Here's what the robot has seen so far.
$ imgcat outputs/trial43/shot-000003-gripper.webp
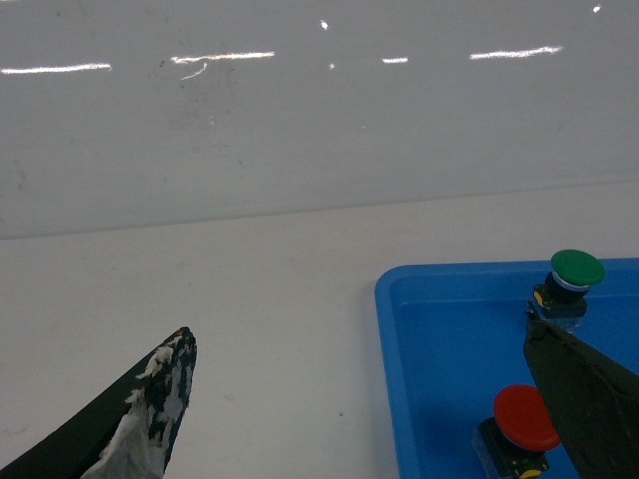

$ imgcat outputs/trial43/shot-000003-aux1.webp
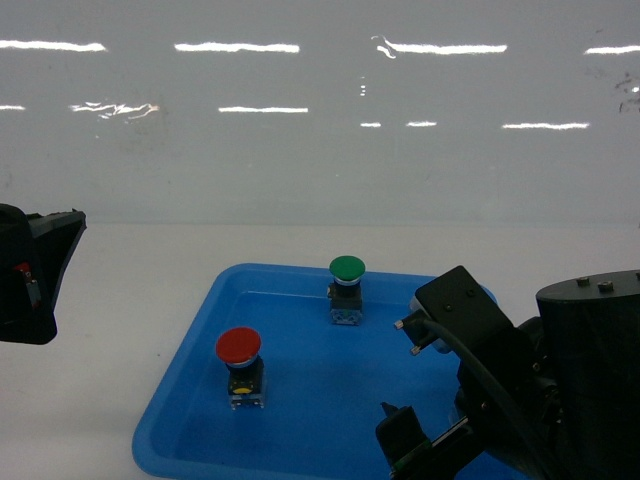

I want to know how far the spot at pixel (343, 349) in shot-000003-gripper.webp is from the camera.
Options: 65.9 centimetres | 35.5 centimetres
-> 35.5 centimetres
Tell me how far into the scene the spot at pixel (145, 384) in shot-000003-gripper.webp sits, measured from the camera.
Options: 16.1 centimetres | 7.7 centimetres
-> 7.7 centimetres
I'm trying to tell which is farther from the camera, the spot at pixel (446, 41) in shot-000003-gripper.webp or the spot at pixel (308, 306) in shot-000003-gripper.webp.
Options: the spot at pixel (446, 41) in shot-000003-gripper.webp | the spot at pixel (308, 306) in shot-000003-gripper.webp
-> the spot at pixel (446, 41) in shot-000003-gripper.webp
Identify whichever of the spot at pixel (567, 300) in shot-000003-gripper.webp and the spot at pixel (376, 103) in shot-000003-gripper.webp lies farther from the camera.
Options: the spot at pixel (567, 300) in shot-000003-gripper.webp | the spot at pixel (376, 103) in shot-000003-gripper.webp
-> the spot at pixel (376, 103) in shot-000003-gripper.webp
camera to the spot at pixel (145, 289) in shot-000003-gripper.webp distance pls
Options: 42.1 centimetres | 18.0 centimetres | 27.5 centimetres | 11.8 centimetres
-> 42.1 centimetres
